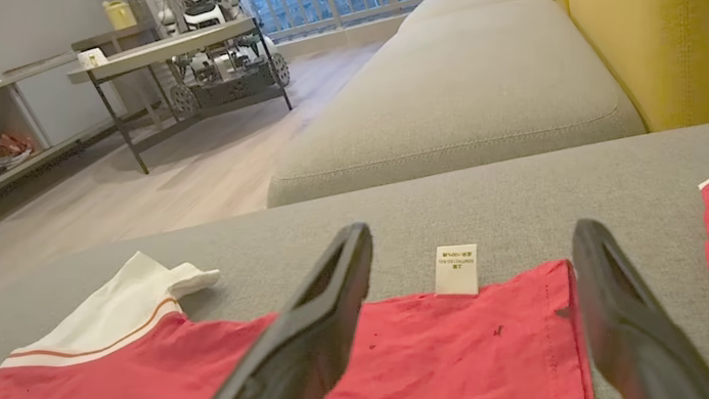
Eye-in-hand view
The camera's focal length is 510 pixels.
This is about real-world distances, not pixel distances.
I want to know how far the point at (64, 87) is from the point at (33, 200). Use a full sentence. Measured in 3D, the distance from the point at (64, 87) to the point at (33, 200) is 0.557 m.
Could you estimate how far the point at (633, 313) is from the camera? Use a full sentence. From where the picture was taken, the point at (633, 313) is about 0.079 m away.
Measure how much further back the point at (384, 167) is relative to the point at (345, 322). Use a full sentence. From the viewpoint, the point at (384, 167) is farther than the point at (345, 322) by approximately 0.641 m.
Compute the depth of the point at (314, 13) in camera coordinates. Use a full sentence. From the viewpoint of this photo, the point at (314, 13) is 4.103 m away.
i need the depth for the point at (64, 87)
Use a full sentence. The distance between the lens and the point at (64, 87) is 2.715 m.
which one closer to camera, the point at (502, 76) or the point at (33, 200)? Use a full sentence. For the point at (502, 76) versus the point at (33, 200), closer to the camera is the point at (502, 76).
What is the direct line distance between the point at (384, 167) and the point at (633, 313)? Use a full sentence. Between the point at (384, 167) and the point at (633, 313), the distance is 0.659 m.
